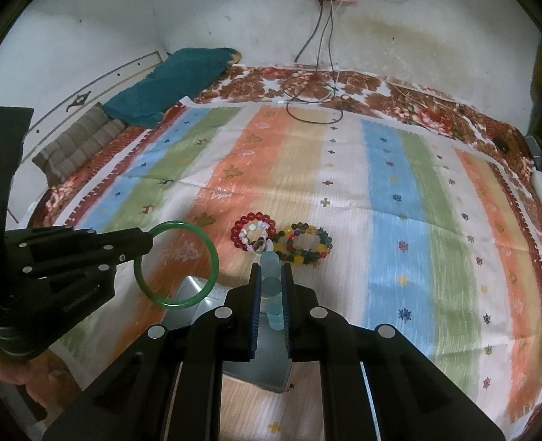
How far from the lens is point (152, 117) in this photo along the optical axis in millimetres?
642

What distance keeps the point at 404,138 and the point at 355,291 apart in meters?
0.500

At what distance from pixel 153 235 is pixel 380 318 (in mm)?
277

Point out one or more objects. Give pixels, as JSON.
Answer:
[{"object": "pale blue bead bracelet", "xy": [271, 285]}]

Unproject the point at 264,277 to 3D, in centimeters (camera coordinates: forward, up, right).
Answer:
(11.9, -3.1, -0.3)

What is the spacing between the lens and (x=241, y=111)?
2.073 ft

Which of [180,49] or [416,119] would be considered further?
[180,49]

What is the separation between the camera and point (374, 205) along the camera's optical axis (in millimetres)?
361

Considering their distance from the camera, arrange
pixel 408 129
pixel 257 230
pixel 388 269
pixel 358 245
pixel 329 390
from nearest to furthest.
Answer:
1. pixel 329 390
2. pixel 388 269
3. pixel 358 245
4. pixel 257 230
5. pixel 408 129

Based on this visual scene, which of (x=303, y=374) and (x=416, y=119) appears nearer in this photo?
(x=303, y=374)

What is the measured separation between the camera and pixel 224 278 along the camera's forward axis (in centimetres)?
29.6

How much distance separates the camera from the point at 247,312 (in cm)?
8.0

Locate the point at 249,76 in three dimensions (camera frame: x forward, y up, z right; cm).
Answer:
(80.8, 63.6, -9.5)

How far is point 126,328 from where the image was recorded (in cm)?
23.1

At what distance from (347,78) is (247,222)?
79.0 centimetres

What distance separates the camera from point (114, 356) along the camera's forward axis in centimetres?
20.0

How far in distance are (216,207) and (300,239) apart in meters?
0.157

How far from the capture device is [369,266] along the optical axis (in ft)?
0.952
